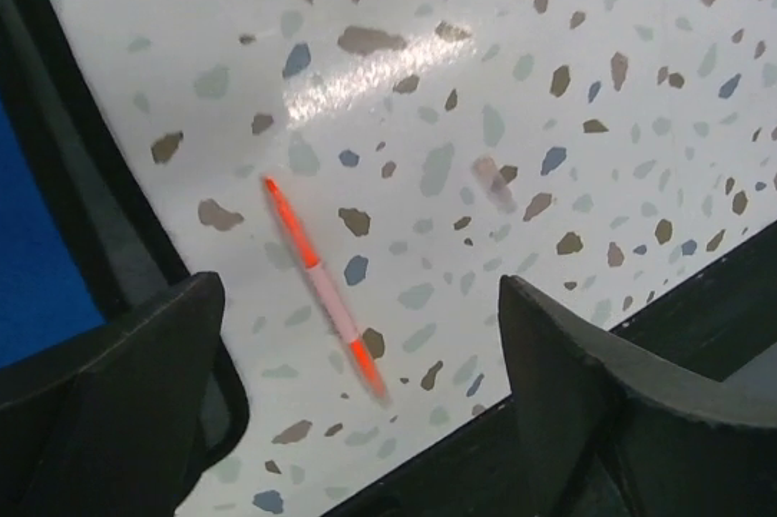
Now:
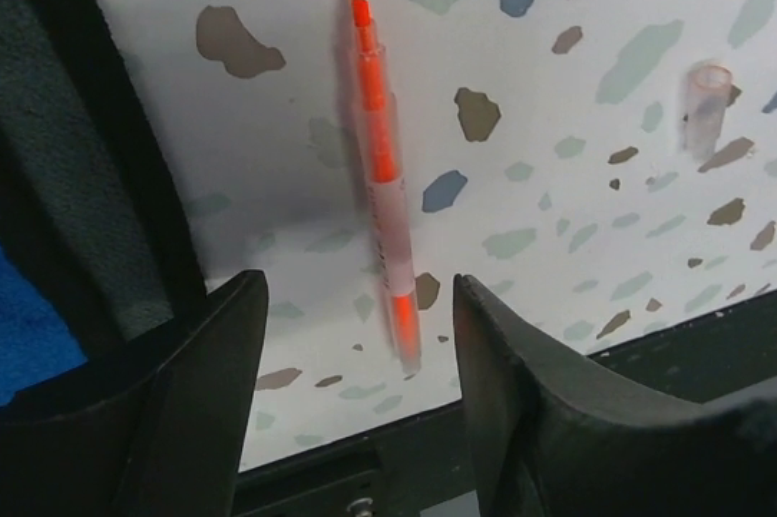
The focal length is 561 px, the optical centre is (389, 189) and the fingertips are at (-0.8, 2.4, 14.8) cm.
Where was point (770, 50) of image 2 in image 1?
[518, 142]
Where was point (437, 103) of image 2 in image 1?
[329, 220]
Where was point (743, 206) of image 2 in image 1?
[578, 237]
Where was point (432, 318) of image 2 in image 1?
[388, 364]
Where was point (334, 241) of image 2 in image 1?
[301, 314]
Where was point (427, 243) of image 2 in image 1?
[360, 306]
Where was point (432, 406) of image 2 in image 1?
[423, 447]
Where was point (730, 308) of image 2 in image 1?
[634, 317]
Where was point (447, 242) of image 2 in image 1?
[374, 304]
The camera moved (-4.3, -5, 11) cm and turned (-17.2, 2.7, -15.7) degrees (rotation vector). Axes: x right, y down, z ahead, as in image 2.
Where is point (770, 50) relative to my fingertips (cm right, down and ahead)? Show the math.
In image 1: (518, 142)
Lens distortion: small
Without the rotation = (518, 142) rotated by (17.2, -2.7, 15.7) degrees = (530, 3)
Shift in x = 530 − 770 = -240 px
Pixels from centre = 530 − 389 = 141 px
Depth = (focal length × move right − pixels from centre × move ahead) / shift = (561 × (-4.3) − 141 × 11) / (-240) = (-2412.3 − 1551) / (-240) = -3963.3 / (-240) = 16.5 cm
Right of the camera ≈ 11.4 cm
Down from the camera ≈ -4.1 cm
From the fingertips = (right, down, depth) − fingertips = (11.4, -4.1, 16.5) − (-0.8, 2.4, 14.8) = (12.2, -6.5, 1.7) cm
Between the fingers? no
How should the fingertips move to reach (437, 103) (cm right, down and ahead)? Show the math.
In image 1: (329, 220)
Lens distortion: small
Without the rotation = (329, 220) rotated by (17.2, -2.7, 15.7) degrees = (317, 28)
Shift in x = 317 − 437 = -120 px
Pixels from centre = 317 − 389 = -72 px
Depth = (focal length × move right − pixels from centre × move ahead) / shift = (561 × (-4.3) − (-72) × 11) / (-120) = (-2412.3 − (-792)) / (-120) = -1620.3 / (-120) = 13.5 cm
Right of the camera = (x − centre x) × depth / focal length = (437 − 389) × 13.5 / 561 = 1.2 cm
Down from the camera = (y − centre y) × depth / focal length = (103 − 189) × 13.5 / 561 = -2.1 cm
From the fingertips = (right, down, depth) − fingertips = (1.2, -2.1, 13.5) − (-0.8, 2.4, 14.8) = (2.0, -4.5, -1.3) cm
Between the fingers? no
